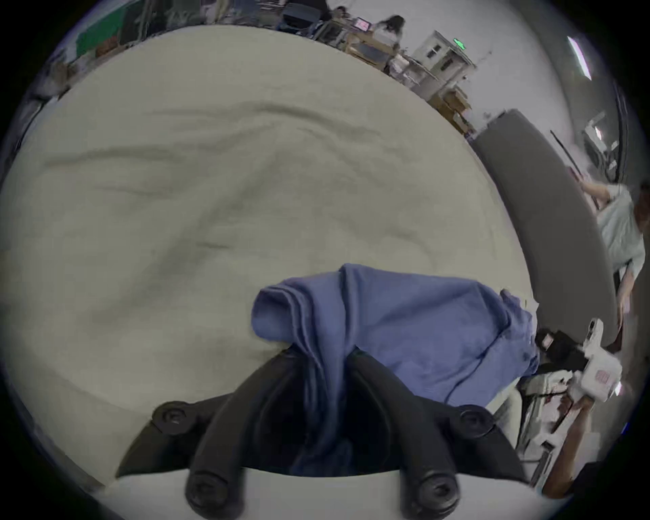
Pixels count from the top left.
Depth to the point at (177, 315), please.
around 9.4 cm

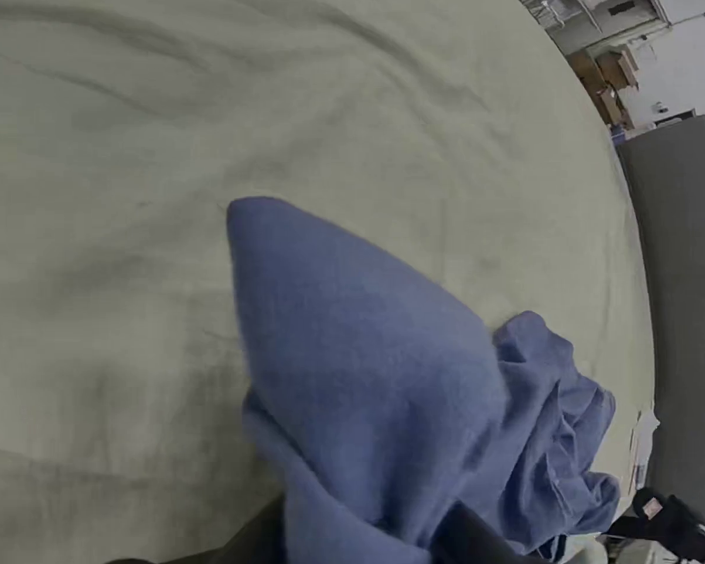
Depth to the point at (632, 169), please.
around 99.6 cm

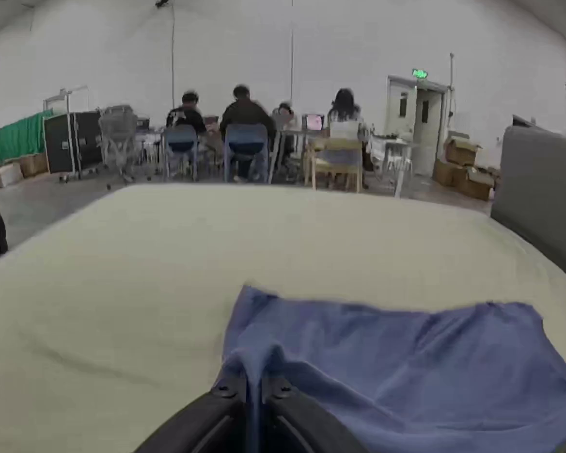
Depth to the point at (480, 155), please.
around 573.0 cm

